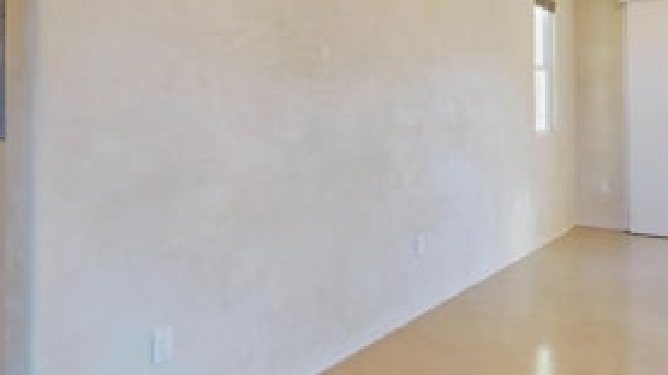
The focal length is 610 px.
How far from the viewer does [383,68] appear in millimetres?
3388

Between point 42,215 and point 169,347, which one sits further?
point 169,347

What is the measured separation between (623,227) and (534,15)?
2.47 metres

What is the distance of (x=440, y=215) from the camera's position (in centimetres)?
405

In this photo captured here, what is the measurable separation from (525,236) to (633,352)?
2.08m

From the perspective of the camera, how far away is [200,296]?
251cm

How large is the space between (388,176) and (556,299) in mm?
1574

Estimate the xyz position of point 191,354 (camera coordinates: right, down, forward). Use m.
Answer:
(-0.53, 0.62, 2.51)

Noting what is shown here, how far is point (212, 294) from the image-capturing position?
2.55m

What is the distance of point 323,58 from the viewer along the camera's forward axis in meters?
2.97

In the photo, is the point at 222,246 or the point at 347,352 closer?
the point at 222,246

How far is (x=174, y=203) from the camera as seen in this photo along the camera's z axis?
2.36m

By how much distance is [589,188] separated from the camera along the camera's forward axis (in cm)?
639

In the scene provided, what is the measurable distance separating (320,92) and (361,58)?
0.40 m

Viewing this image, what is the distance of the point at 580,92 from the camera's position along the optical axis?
20.6 feet

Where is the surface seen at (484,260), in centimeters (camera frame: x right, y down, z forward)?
(115, 53, 463)

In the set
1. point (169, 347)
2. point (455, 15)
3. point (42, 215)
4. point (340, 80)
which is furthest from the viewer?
point (455, 15)

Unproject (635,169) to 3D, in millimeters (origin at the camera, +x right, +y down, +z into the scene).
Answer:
(3089, -196, 6012)

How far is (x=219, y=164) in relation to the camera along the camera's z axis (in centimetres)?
251

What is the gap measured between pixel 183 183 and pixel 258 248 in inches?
20.1

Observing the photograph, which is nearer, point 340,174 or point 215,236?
point 215,236

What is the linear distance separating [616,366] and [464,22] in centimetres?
236

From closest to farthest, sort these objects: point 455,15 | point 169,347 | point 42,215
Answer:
point 42,215, point 169,347, point 455,15
